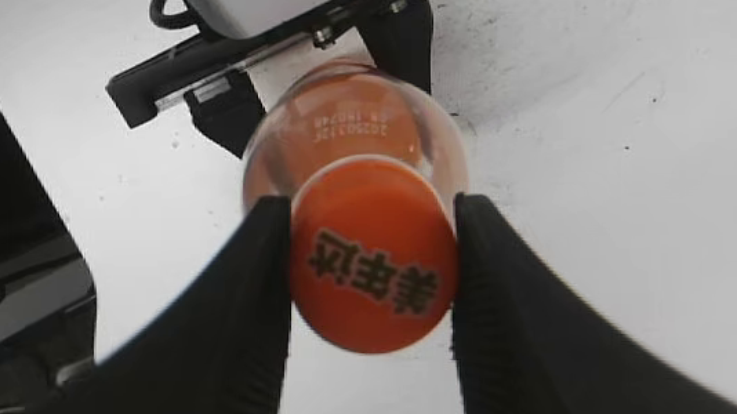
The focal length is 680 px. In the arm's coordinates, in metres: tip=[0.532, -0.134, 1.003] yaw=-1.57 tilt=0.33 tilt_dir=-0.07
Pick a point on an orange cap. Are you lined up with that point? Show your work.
Orange cap: at (373, 265)
Spot straight below the gripper: (375, 254)
Error right in the image ≈ -0.001 m
Error up in the image ≈ 0.003 m
Image right, in the arm's axes = (cos(yaw), sin(yaw)) = (cos(-1.57), sin(-1.57)) = (0.001, -1.000)
Image up, in the arm's axes = (-sin(yaw), cos(yaw)) = (1.000, 0.001)
Move = error right × image right + error up × image up = -0.001 × (0.001, -1.000) + 0.003 × (1.000, 0.001) = (0.003, 0.001) m
Goal = tip + move = (0.532, -0.134) + (0.003, 0.001) = (0.535, -0.133) m
Distance to move = √(0.003² + 0.001²) = 0.003 m
Lined up (within 0.02 m)? 0.003 < 0.02, so yes
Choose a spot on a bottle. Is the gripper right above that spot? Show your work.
Bottle: at (367, 196)
Spot straight below the gripper: (375, 254)
Error right in the image ≈ -0.002 m
Error up in the image ≈ 0.013 m
Image right, in the arm's axes = (cos(yaw), sin(yaw)) = (cos(-1.57), sin(-1.57)) = (0.001, -1.000)
Image up, in the arm's axes = (-sin(yaw), cos(yaw)) = (1.000, 0.001)
Move = error right × image right + error up × image up = -0.002 × (0.001, -1.000) + 0.013 × (1.000, 0.001) = (0.013, 0.002) m
Goal = tip + move = (0.532, -0.134) + (0.013, 0.002) = (0.545, -0.132) m
Distance to move = √(0.013² + 0.002²) = 0.013 m
Lined up (within 0.02 m)? 0.013 < 0.02, so yes
